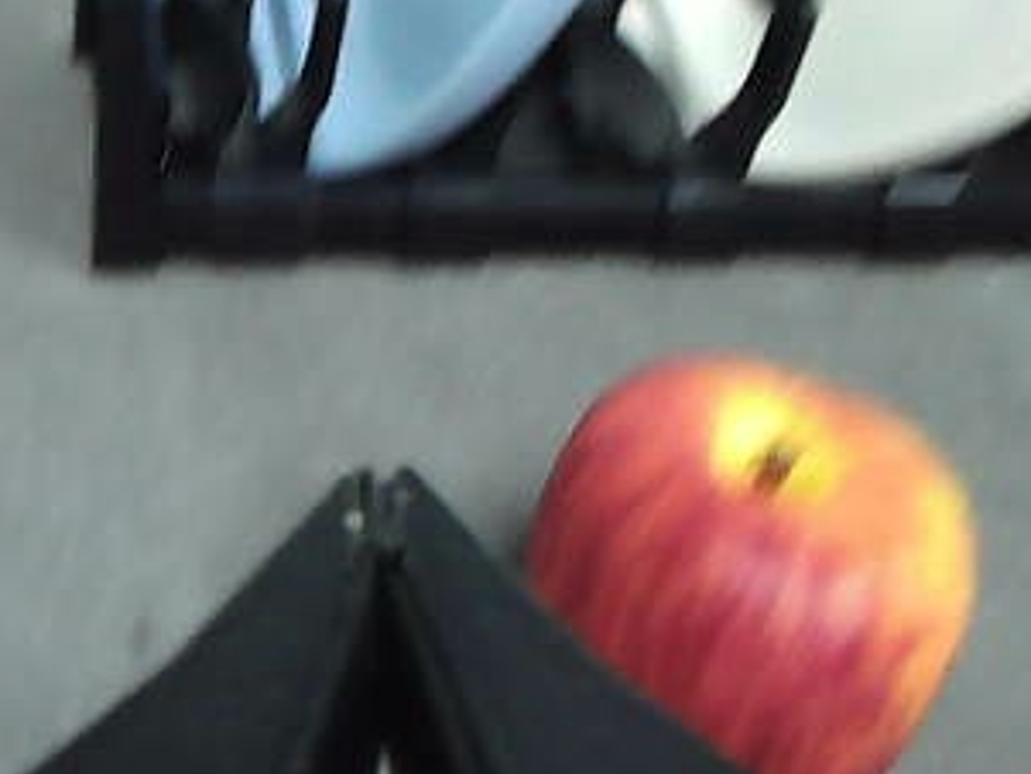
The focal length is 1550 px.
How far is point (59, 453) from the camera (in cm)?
32.8
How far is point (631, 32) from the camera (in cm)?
48.9
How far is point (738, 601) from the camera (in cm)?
24.1
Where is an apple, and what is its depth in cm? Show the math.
Position in the image: (758, 563)
Edges: (588, 415), (939, 683)
Size in pixels = sqrt((939 - 588)^2 + (683 - 415)^2) = 442 px
Real size: about 6.9 cm
Depth = focal length * real size / size in pixels = 1550 * 6.9 / 442 = 24.2 cm
